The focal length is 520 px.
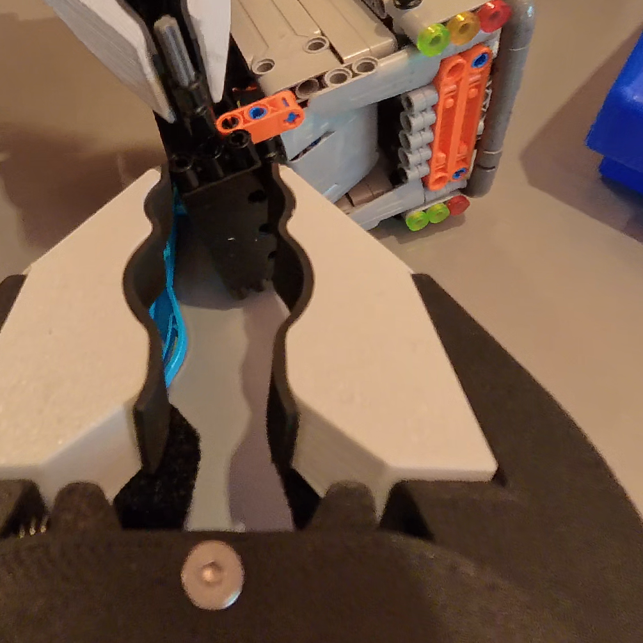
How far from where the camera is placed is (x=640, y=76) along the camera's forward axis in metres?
0.18

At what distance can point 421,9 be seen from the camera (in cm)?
12.9

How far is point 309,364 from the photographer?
0.262 ft

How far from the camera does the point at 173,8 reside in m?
0.12

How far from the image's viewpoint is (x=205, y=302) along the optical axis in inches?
7.80

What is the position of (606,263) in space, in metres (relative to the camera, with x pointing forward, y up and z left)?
(0.214, 0.025, -0.101)

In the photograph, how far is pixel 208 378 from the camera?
0.19 meters

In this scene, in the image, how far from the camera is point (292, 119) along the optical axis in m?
0.13

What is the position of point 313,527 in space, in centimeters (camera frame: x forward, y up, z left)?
(6.3, -2.2, 0.2)

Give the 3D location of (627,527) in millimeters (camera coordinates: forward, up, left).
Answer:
(71, -21, -32)

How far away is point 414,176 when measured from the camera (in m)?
0.17

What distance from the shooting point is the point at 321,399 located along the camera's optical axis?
0.08 m
